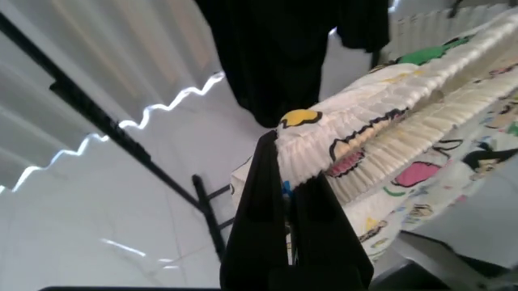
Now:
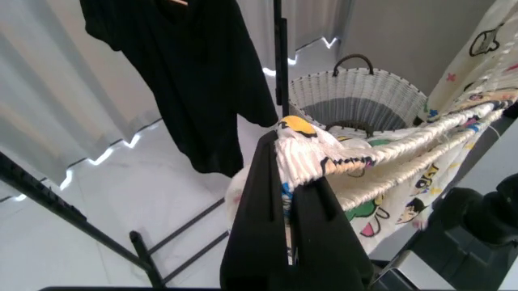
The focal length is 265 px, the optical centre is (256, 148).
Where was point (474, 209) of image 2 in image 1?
out of view
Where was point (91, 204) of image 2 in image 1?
[161, 145]
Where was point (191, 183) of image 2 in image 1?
[255, 137]
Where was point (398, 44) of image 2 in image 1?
out of view
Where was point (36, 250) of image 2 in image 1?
[116, 179]
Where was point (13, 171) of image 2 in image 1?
[82, 101]
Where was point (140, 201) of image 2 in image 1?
[205, 149]
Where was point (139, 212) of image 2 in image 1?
[203, 159]
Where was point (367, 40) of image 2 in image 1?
out of view
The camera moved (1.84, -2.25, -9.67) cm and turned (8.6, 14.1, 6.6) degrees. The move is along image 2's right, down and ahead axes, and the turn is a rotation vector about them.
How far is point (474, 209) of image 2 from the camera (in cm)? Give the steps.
Match in image 1: out of view, so can't triangulate
Depth by eye ≈ 55.3 cm
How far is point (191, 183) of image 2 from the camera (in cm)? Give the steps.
Match in image 1: (255, 137)
Lens distortion: small
Without the rotation = (255, 137) rotated by (-8.6, -14.1, -6.6) degrees = (189, 181)
Parallax in x = 189 − 191 = -2 px, too small to triangulate
Depth by eye ≈ 129.2 cm
